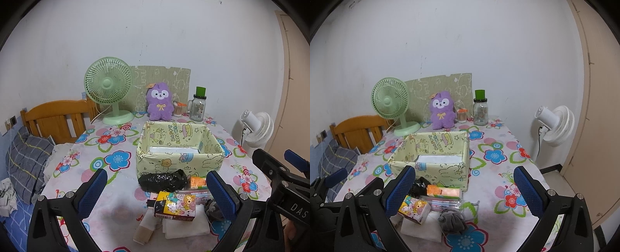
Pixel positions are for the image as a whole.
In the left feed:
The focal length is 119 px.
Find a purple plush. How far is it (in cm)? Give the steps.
Position in the image: (160, 101)
Edge pixels: (147, 102), (172, 101)
Size in the image = sqrt((172 - 147)^2 + (102 - 101)^2) = 25 px
Real size: about 13.0 cm
Depth = focal length * real size / size in the image = 119 * 13.0 / 25 = 61.9 cm
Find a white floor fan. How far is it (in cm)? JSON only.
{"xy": [255, 130], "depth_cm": 61.6}
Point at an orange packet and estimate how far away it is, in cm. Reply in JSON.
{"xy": [197, 182], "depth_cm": 22.1}
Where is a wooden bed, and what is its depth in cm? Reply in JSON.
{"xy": [56, 118], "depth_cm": 65.1}
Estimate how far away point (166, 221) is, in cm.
17.3
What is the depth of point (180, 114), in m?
0.671
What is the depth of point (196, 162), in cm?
23.6
